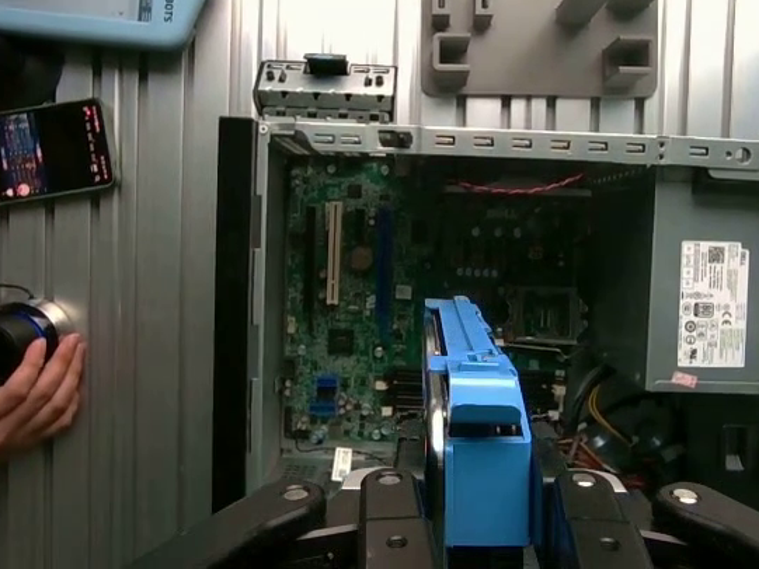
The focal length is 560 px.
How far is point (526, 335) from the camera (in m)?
0.472
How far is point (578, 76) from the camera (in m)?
0.484
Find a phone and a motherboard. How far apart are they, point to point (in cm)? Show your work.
Phone: pixel (42, 152), depth ≈ 46.8 cm
Motherboard: pixel (389, 236), depth ≈ 47.1 cm
Difference in the image plane ≈ 30.4 cm
Depth difference = 47.1 - 46.8 = 0.3 cm
Straight-line distance = √(difference in the image plane² + depth difference²) = √(30.4² + 0.3²) = 30.4 cm
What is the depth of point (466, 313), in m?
0.235
